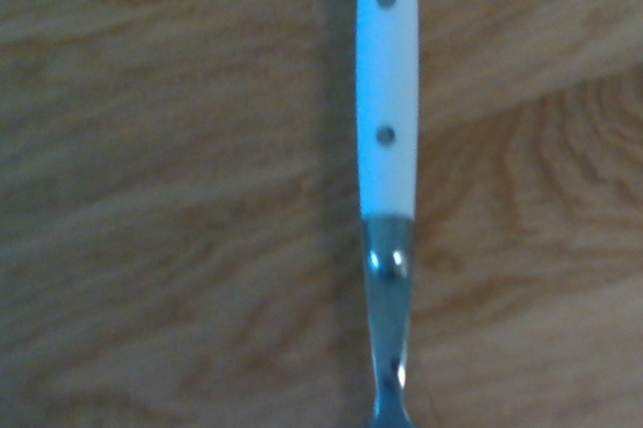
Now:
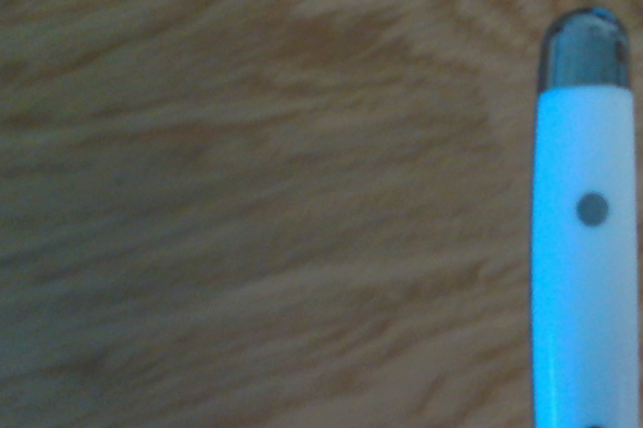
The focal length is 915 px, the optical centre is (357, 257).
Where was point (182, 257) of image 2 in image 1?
[17, 191]
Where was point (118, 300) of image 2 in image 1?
out of view
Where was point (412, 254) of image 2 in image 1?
[239, 176]
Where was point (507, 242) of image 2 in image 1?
[330, 160]
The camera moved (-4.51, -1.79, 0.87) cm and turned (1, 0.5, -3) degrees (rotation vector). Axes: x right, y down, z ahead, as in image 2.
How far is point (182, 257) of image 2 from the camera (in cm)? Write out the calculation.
In image 1: (17, 191)
Lens distortion: small
Corrected for the turn = (17, 191) rotated by (-1, -0.5, 3) degrees = (12, 189)
Disparity in x = 12 - 182 = -170 px
Pixels from centre = 12 - 357 = -345 px
Depth = (focal length × move right - pixels from centre × move ahead) / disparity = (915 × (-4.51) - (-345) × 0.87) / (-170) = (-4126.65 - (-300.15)) / (-170) = -3826.5 / (-170) = 22.5 cm
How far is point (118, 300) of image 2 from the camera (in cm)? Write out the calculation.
In image 1: out of view, so can't triangulate
Estimated depth ≈ 22.9 cm
